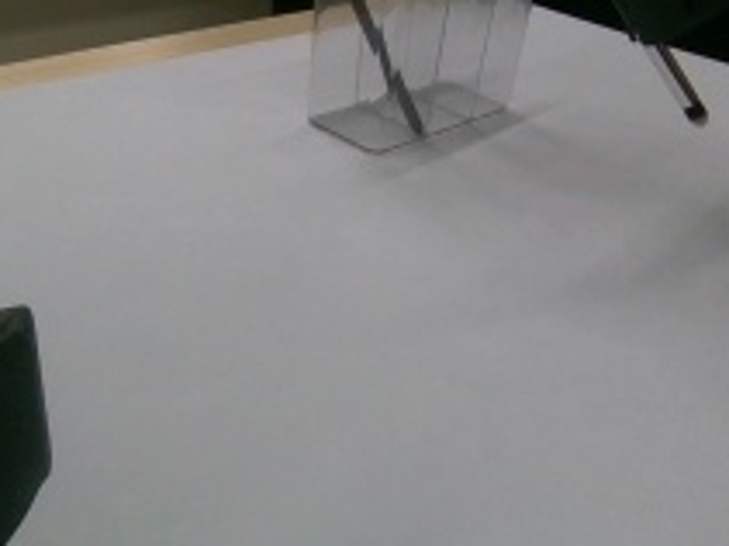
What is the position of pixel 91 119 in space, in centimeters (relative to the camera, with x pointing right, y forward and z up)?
(-15.4, 41.6, 8.7)

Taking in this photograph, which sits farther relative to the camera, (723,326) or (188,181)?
(188,181)

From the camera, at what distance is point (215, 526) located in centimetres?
20.5

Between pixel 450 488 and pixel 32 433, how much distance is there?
0.541 feet

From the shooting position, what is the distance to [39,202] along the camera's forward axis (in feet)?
1.102

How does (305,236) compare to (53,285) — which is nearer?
(53,285)

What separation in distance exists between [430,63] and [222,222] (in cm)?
15.0

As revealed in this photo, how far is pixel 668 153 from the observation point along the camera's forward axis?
0.456m

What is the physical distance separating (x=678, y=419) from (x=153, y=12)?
1633 mm

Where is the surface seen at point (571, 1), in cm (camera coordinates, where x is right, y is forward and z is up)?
(29.9, 110.9, 39.4)

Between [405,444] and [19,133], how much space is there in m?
0.282

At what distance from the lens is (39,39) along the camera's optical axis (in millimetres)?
1505

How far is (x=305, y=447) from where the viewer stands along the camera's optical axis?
0.765ft

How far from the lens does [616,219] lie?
0.381 metres

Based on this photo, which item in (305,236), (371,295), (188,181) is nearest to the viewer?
(371,295)

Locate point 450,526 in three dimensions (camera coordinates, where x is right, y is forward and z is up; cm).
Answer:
(2.4, 21.4, -7.3)

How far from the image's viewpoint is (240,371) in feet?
0.849

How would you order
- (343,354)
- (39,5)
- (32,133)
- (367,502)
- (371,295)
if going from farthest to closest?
(39,5) > (32,133) > (371,295) > (343,354) > (367,502)

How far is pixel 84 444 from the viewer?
0.223 metres

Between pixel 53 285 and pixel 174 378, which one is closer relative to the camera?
pixel 174 378

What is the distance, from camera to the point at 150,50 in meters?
0.575

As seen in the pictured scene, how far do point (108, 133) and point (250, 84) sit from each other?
0.113 metres

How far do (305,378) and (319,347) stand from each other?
0.018 meters
